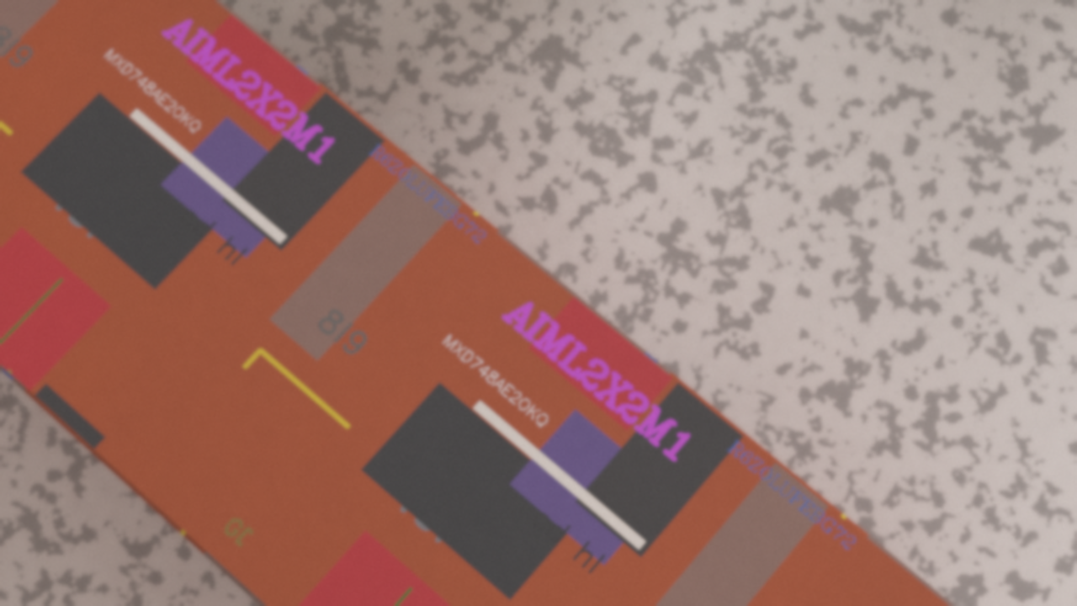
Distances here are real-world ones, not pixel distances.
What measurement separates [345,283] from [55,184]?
0.172 ft

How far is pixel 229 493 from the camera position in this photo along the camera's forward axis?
0.282 metres

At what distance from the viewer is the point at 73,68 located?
303 mm

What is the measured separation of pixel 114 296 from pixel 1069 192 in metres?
0.194

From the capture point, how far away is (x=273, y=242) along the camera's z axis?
0.964 ft

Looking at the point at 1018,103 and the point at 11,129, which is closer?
the point at 11,129

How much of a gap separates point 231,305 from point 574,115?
10.5 centimetres

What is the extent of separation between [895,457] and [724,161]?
0.230 feet

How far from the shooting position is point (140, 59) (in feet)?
0.994

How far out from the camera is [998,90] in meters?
0.370

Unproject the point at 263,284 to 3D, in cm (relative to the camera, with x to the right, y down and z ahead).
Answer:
(-4.5, -0.3, 29.2)

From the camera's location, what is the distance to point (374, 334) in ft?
0.949

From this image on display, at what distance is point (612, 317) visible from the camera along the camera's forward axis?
0.357m

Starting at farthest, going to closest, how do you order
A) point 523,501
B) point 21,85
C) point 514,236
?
point 514,236, point 21,85, point 523,501

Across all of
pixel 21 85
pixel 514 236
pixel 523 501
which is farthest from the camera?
pixel 514 236

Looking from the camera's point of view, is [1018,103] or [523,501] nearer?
[523,501]

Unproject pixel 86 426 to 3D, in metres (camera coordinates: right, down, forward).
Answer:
(-0.073, 0.020, 0.286)

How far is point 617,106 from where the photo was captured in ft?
1.213

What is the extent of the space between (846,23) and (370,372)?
0.145 m

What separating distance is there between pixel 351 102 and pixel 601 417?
0.380 ft

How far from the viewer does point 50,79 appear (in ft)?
0.992

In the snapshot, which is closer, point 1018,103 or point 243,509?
point 243,509

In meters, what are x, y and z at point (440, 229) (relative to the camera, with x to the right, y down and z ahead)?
(-0.016, -0.012, 0.294)
